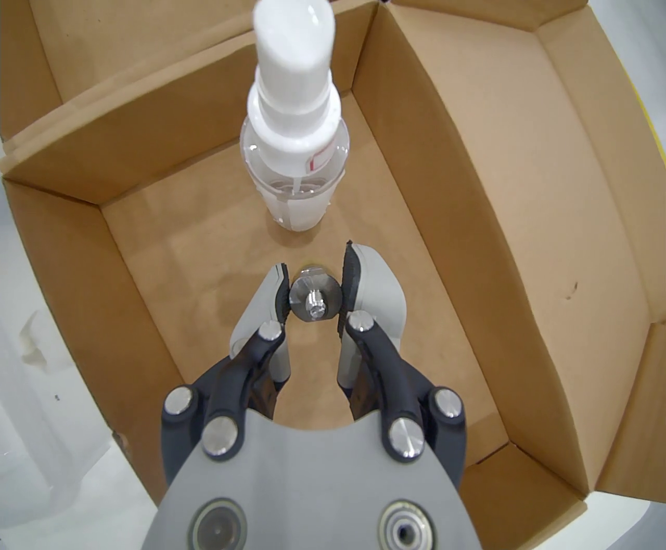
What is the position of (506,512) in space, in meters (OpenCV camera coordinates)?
(0.124, 0.170, 0.152)

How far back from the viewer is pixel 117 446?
0.359 feet

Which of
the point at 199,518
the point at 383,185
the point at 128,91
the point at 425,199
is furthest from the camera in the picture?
the point at 383,185

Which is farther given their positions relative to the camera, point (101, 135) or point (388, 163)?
point (388, 163)

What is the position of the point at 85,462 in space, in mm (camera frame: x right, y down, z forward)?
(-102, 85, 95)

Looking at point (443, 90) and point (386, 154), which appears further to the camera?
point (386, 154)

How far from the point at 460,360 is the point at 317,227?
0.152 metres

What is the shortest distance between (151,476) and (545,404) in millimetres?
230

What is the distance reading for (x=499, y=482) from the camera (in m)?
0.172

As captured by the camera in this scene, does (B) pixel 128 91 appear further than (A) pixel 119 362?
No

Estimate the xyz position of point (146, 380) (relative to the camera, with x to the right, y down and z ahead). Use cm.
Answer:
(-10.8, 7.0, 14.5)

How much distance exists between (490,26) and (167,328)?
1.053ft

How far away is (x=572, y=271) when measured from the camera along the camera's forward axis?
149mm

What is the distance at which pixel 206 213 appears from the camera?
17.8 centimetres

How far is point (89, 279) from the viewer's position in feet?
0.451

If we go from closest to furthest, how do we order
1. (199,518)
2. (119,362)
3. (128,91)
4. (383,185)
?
(199,518), (128,91), (119,362), (383,185)

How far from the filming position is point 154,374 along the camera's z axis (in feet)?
0.503

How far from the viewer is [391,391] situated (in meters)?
0.067

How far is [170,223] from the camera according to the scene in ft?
0.576

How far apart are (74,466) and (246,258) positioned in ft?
0.435

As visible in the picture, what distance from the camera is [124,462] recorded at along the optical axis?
0.359 ft

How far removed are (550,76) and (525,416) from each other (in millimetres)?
282

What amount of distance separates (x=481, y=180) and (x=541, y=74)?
0.167 m
